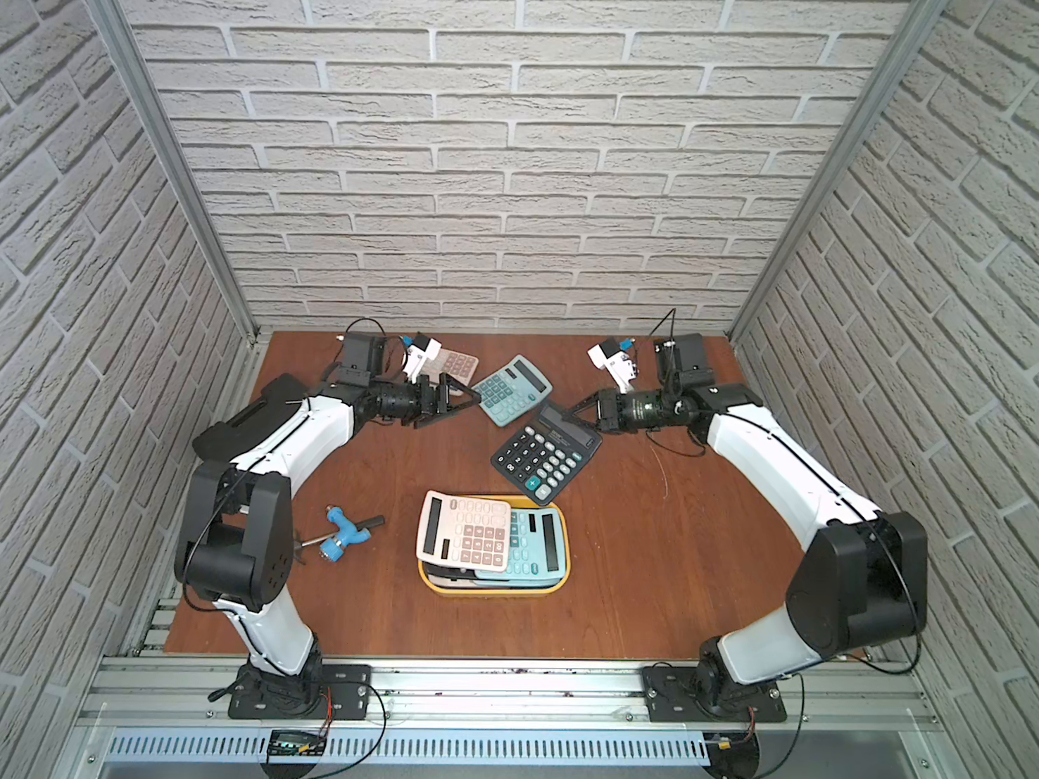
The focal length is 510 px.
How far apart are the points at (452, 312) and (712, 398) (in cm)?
72.1
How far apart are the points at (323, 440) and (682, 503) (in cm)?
69.3
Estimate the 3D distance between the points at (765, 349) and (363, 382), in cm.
93.9
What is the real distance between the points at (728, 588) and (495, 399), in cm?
54.1
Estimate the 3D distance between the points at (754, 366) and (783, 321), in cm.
15.6
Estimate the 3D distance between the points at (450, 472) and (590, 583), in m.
0.32
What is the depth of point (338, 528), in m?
0.89
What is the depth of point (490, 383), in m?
1.11
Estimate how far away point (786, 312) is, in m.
1.09
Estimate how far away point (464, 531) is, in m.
0.83
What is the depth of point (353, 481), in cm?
98.5
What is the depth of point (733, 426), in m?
0.58
